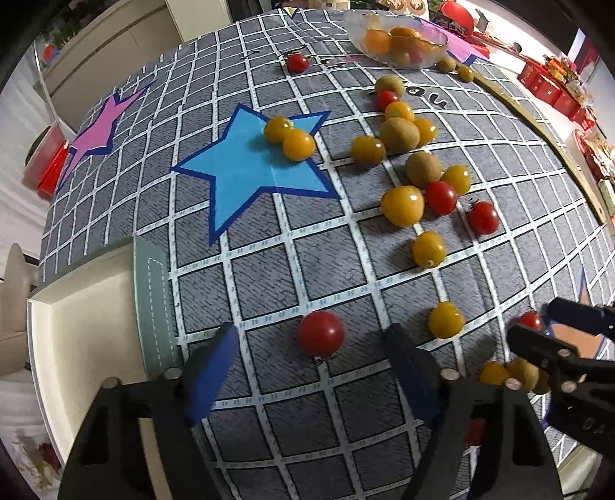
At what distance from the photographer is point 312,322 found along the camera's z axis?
0.345ft

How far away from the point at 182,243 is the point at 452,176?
0.183 metres

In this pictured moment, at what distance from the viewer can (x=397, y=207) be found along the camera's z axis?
11.9 cm

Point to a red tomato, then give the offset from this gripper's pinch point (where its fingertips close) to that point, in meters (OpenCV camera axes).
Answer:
(321,333), offset (0.005, -0.003, -0.028)

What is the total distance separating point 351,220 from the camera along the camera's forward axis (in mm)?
137

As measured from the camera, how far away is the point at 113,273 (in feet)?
0.439

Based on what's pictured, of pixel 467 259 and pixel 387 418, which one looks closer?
pixel 387 418

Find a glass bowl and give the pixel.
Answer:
(400, 42)

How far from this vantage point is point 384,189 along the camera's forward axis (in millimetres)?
142

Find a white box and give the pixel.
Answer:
[77,327]

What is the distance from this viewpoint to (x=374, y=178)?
0.475 feet

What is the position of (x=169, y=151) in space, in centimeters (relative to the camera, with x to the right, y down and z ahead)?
(-12.6, -9.9, 16.8)

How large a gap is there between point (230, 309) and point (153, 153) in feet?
0.560

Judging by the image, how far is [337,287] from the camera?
0.415 ft

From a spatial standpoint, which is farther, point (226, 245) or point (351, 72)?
point (351, 72)

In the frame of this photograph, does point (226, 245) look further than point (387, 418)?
Yes

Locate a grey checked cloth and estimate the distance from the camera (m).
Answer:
(269, 277), 0.132 m

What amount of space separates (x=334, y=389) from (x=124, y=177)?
0.250 m

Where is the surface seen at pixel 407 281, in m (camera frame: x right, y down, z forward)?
(0.055, 0.011, 0.125)

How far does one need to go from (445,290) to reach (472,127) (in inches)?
6.39

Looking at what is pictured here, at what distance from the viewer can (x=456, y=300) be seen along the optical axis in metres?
0.119
